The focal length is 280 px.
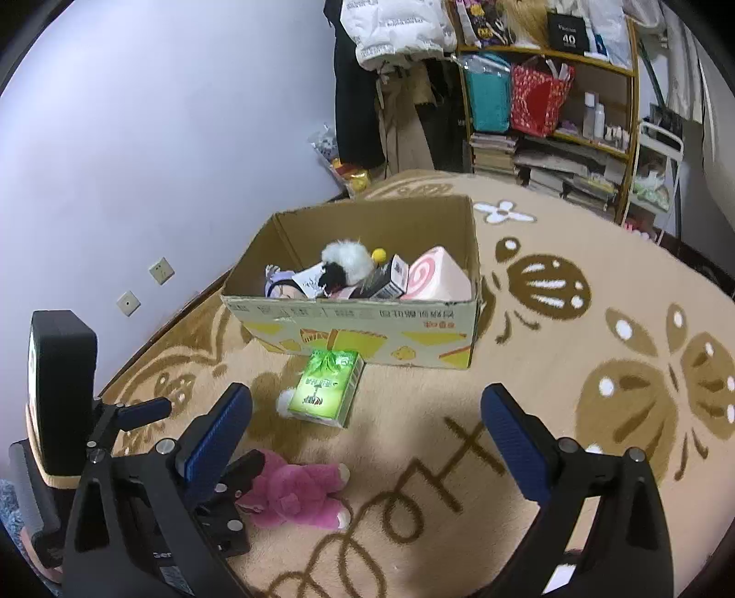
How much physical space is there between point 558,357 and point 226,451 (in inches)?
11.67

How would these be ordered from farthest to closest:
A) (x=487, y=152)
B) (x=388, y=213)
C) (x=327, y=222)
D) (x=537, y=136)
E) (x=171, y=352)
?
(x=487, y=152) → (x=537, y=136) → (x=171, y=352) → (x=327, y=222) → (x=388, y=213)

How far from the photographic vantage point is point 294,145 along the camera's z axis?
1085 millimetres

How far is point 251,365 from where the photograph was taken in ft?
1.067

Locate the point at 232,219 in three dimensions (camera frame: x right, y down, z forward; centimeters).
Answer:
(-57.2, -36.5, 106.8)

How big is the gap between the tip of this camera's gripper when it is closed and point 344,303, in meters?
0.094

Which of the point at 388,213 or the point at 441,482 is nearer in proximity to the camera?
the point at 441,482

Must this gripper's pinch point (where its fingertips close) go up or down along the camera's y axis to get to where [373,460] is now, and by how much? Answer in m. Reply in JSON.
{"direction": "down", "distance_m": 0.103}

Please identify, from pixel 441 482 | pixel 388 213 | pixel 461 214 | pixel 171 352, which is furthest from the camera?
pixel 171 352

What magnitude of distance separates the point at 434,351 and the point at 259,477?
0.192 meters

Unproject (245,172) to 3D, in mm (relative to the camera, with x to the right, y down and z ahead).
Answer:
(-505, -548, 1005)

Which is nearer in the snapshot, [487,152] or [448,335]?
[448,335]

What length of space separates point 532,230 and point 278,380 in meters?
0.414

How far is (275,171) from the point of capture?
3.598ft

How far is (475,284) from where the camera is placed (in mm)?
199

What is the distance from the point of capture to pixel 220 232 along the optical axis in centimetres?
105.9

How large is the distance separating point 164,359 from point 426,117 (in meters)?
1.201

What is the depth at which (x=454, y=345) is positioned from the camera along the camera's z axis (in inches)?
9.24

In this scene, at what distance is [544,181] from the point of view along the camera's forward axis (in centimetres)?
88.5

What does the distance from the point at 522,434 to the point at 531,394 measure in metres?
0.197

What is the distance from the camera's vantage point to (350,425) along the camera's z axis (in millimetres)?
257

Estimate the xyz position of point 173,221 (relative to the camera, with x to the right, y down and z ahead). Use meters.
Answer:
(-0.758, -0.330, 0.889)

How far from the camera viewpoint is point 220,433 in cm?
7.7

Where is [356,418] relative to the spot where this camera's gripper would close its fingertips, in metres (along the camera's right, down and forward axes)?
(-0.012, 0.073, 0.132)

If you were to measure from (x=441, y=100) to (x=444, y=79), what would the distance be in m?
0.119

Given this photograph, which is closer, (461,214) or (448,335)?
(448,335)

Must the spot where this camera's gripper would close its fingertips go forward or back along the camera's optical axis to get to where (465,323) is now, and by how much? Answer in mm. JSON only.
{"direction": "forward", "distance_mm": 77}
